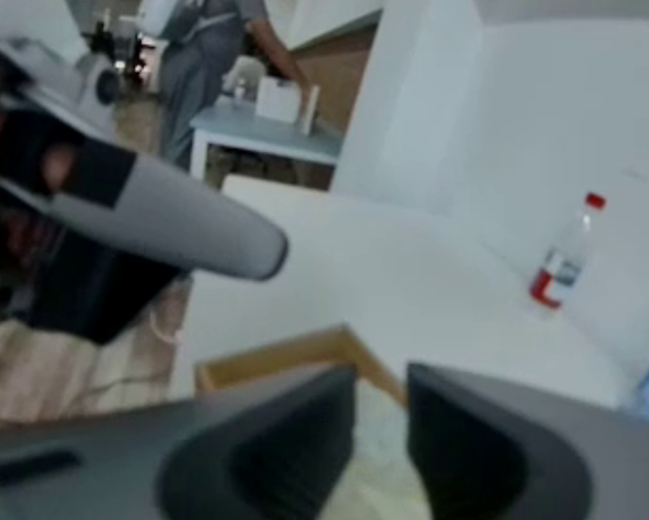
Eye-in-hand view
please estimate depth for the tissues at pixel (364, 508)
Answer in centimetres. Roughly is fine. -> 12 centimetres
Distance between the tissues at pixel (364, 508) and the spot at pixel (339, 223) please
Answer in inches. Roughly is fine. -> 21 inches
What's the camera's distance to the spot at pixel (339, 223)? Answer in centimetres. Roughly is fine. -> 62 centimetres
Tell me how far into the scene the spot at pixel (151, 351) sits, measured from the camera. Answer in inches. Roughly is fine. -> 43 inches
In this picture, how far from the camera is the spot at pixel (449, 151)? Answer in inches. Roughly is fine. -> 34 inches
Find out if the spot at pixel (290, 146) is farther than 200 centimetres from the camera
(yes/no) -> no
